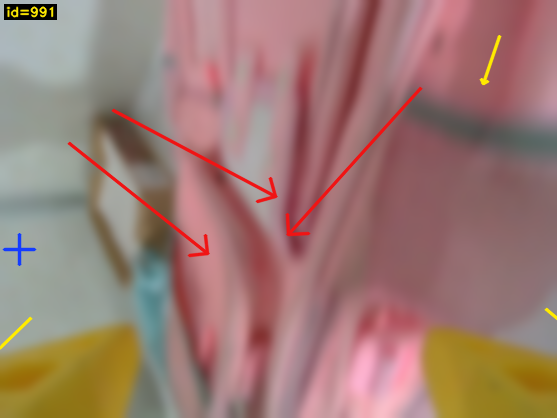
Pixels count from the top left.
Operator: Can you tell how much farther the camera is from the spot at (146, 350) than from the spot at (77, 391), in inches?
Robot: ~27.4 inches
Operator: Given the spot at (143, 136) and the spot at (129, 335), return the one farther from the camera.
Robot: the spot at (143, 136)
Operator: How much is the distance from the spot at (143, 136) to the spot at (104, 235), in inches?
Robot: ~8.8 inches
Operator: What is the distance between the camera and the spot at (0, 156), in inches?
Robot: ~22.7 inches
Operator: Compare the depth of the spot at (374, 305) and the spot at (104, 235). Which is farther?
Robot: the spot at (104, 235)
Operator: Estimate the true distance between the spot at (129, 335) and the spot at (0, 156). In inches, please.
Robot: ~26.1 inches
